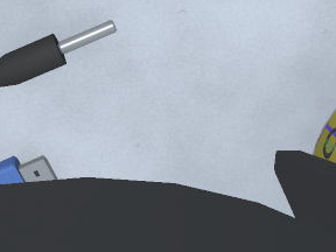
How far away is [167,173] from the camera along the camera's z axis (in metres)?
0.191

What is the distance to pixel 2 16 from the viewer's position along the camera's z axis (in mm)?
156

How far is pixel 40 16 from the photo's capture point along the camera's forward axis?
158mm

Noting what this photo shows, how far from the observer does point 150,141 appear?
0.604 feet

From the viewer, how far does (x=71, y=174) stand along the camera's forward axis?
18.4 centimetres
